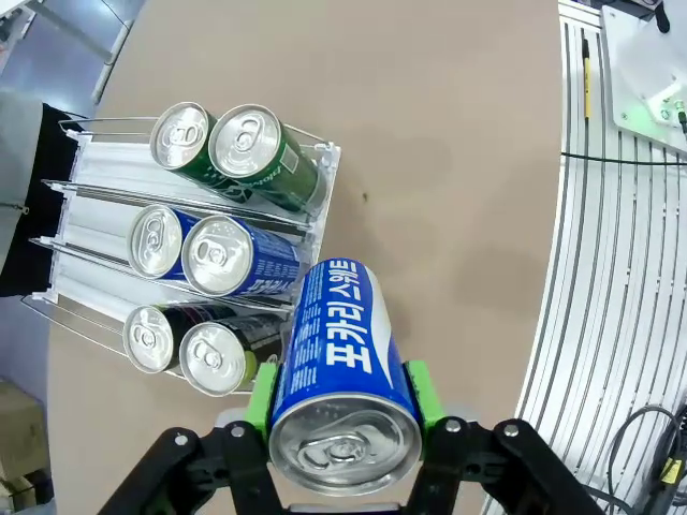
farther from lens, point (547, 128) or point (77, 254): Point (77, 254)
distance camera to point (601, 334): 43 cm
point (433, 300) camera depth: 35 cm
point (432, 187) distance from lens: 36 cm
